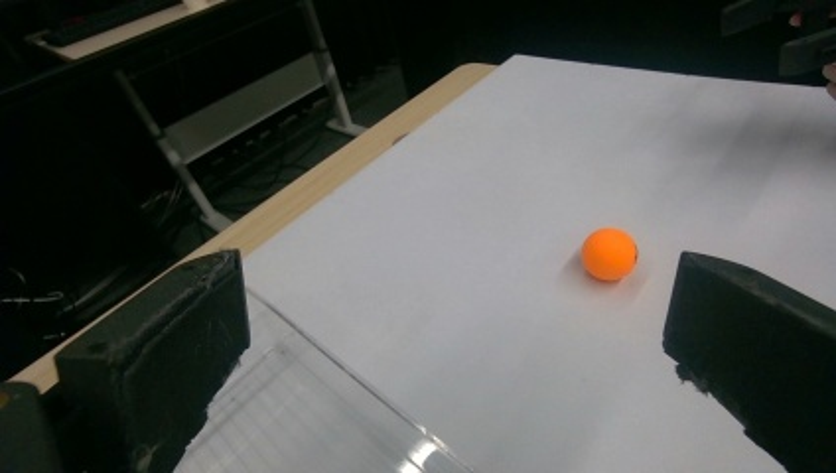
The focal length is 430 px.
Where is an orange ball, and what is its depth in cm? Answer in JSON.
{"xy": [610, 251], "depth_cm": 31.6}
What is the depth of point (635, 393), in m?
0.275
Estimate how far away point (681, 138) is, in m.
0.456
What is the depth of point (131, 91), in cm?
134.9
